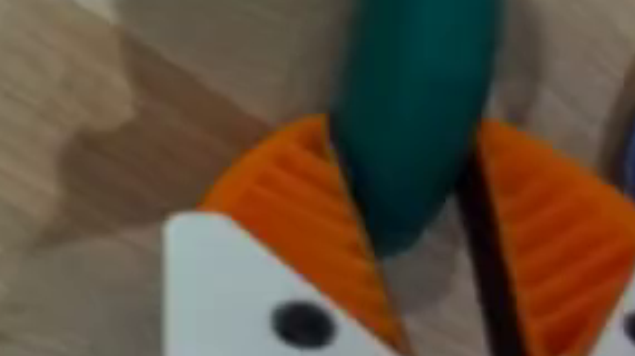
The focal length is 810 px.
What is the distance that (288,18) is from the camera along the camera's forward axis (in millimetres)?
140

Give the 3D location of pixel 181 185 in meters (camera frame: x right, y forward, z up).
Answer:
(-0.025, 0.145, -0.001)

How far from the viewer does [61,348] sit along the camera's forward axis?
0.145 metres

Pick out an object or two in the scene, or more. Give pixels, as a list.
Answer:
- vegetable (422, 30)

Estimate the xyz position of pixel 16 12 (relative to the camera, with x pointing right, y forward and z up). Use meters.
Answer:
(-0.047, 0.121, 0.026)

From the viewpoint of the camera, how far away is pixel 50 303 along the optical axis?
141mm

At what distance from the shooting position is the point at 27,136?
0.129m

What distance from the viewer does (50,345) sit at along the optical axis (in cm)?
14.4

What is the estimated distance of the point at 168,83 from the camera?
13.6cm

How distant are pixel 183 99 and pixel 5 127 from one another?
31 millimetres

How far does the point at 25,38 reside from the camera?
0.123m

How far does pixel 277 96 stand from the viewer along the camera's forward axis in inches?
5.71

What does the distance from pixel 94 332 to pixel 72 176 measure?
3.1 centimetres

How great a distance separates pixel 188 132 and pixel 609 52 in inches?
3.32
